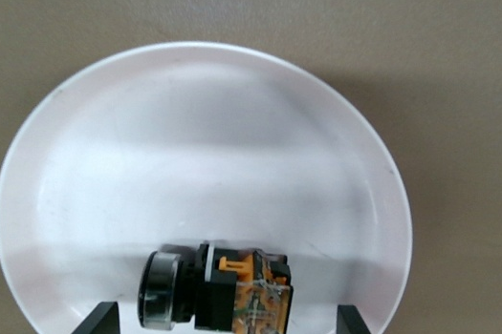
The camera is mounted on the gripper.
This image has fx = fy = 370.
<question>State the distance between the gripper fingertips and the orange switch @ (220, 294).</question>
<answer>1.1 centimeters</answer>
